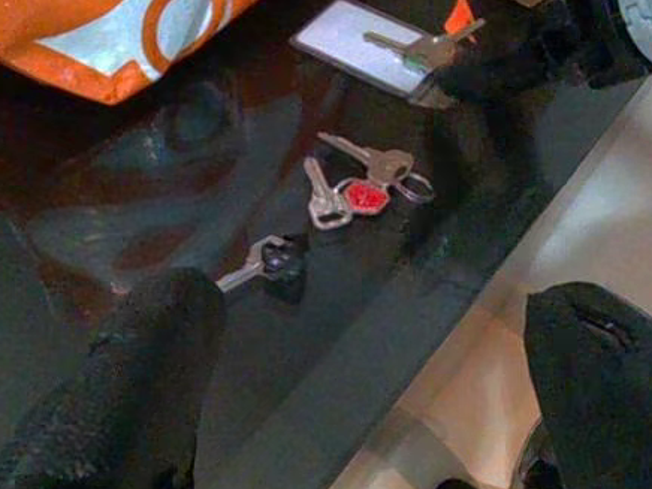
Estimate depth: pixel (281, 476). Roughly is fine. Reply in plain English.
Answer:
Looking through the camera, pixel (281, 476) is about 243 mm away.
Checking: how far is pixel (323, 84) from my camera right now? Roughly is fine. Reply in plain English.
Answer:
The camera sees pixel (323, 84) at a depth of 359 mm.
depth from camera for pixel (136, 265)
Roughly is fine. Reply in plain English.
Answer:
Measured from the camera, pixel (136, 265) is 287 mm away.
